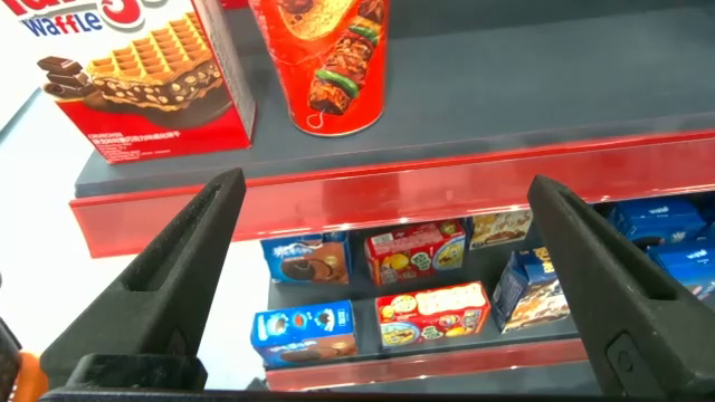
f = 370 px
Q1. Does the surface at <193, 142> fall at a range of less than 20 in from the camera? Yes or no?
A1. yes

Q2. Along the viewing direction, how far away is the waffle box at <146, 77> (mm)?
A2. 199 mm

